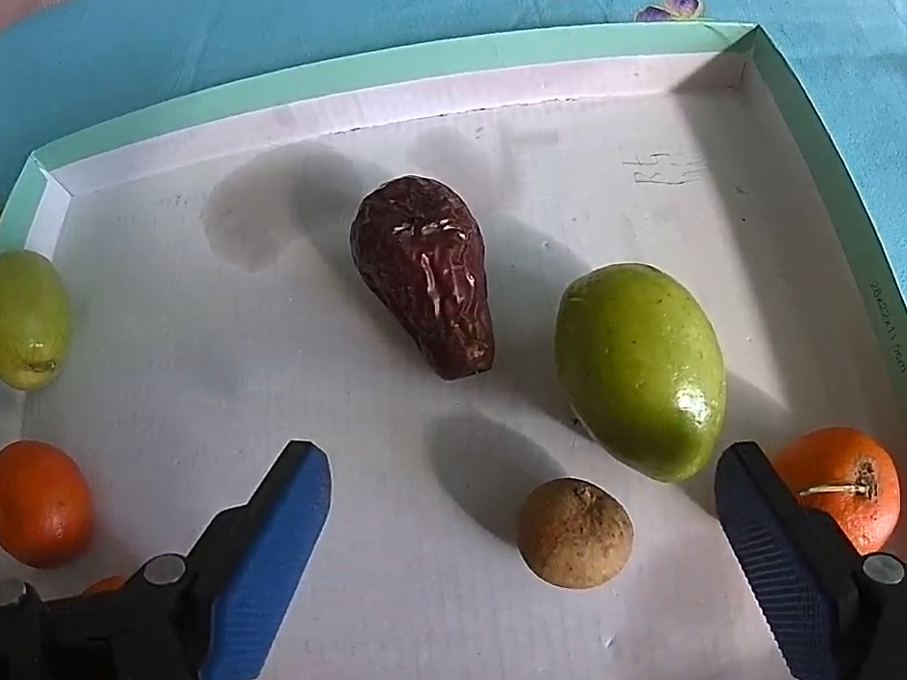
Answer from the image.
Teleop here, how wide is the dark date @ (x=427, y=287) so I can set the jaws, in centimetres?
Approximately 3.0 centimetres
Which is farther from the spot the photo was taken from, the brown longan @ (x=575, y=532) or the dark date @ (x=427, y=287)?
The dark date
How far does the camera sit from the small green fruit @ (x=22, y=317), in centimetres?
Approximately 13.7 centimetres
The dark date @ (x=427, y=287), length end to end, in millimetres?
Approximately 50 millimetres
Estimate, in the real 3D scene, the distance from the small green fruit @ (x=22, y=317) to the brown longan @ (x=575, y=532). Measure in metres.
Approximately 0.173 metres
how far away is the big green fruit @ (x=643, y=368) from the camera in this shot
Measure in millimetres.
Approximately 123 millimetres
